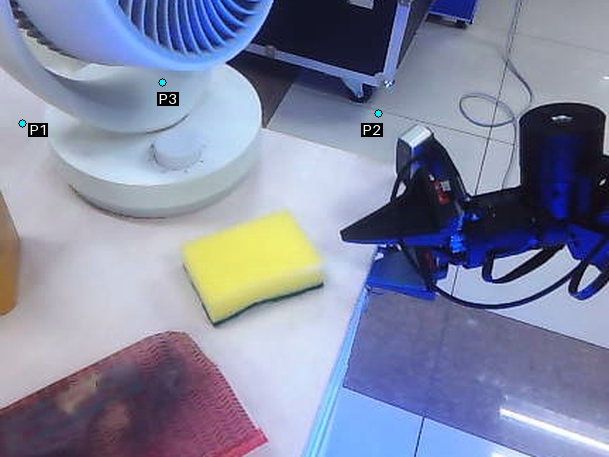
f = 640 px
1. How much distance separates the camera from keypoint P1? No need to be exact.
Roughly 0.7 metres
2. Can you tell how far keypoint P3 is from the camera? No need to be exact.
Roughly 0.6 metres
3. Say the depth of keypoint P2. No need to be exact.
Roughly 2.0 metres
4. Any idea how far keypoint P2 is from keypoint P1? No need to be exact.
Roughly 1.4 metres
